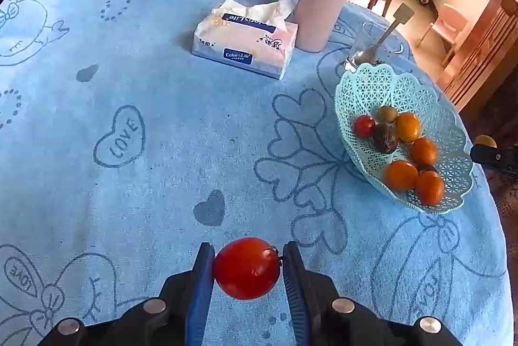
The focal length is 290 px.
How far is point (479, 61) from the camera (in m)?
0.743
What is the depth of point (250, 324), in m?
0.231
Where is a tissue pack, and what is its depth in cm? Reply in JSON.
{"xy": [228, 37], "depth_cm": 34.0}
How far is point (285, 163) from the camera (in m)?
0.315
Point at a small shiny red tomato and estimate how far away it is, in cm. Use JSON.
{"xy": [247, 266], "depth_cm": 11.3}
